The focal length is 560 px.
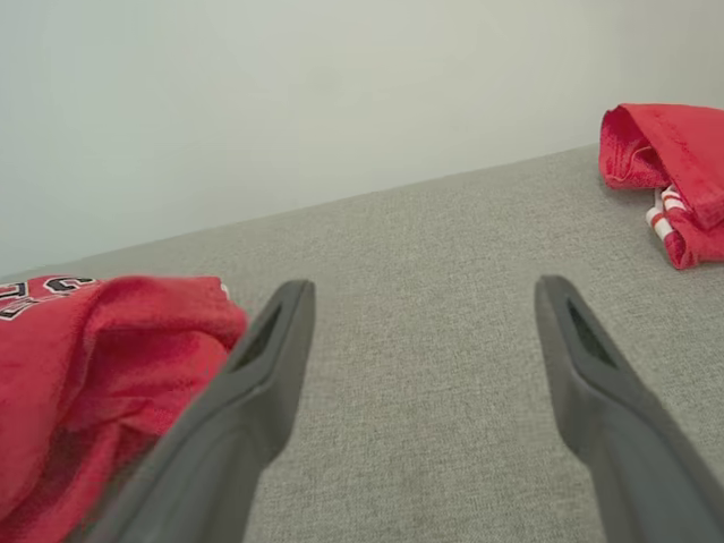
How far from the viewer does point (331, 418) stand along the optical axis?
238mm

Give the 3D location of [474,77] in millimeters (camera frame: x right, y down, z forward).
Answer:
(113, -197, 551)

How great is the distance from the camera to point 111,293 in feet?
0.74

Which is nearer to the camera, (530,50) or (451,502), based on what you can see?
(451,502)

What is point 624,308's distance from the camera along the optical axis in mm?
243

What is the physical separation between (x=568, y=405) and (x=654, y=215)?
221mm

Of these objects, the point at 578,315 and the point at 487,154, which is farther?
the point at 487,154

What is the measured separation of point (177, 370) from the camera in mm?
234

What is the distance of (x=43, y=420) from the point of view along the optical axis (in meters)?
0.20

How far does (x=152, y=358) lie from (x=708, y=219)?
259 mm

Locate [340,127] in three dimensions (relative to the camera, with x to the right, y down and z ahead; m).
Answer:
(-0.022, -0.152, 0.589)

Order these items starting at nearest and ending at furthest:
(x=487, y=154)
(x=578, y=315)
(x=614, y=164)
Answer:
(x=578, y=315) < (x=614, y=164) < (x=487, y=154)

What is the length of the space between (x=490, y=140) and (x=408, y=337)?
37.5 centimetres

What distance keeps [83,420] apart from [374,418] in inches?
4.31

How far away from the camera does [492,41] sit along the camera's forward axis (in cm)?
53.3

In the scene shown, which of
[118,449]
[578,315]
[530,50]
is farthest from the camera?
[530,50]

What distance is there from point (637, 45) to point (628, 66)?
20mm

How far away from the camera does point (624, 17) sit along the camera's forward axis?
0.51 meters

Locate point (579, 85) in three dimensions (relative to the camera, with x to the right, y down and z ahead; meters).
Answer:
(0.223, -0.193, 0.544)

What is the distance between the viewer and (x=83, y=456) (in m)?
0.22

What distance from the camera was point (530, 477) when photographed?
0.19 m

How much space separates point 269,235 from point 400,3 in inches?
10.73

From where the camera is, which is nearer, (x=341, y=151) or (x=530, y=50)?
(x=530, y=50)
